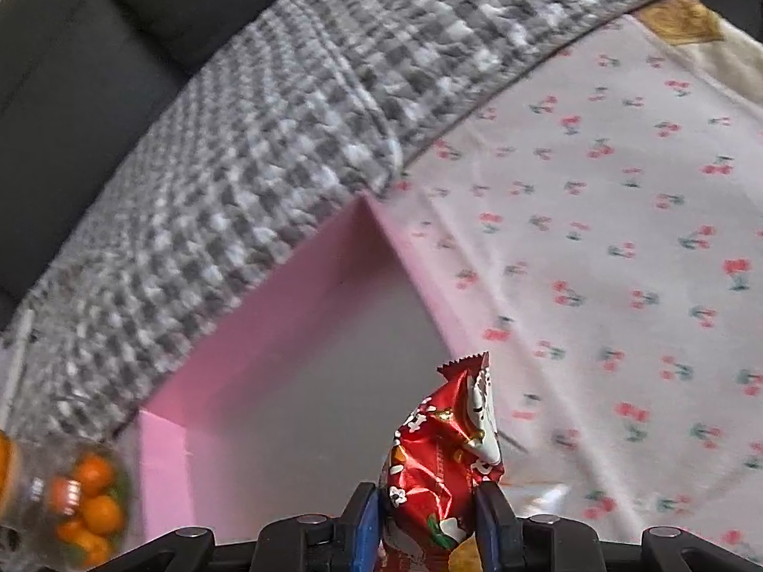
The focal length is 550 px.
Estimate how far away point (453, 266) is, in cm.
33.2
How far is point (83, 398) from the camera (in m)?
0.47
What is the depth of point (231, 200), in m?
0.41
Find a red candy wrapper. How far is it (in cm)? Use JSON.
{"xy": [447, 446], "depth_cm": 13.1}
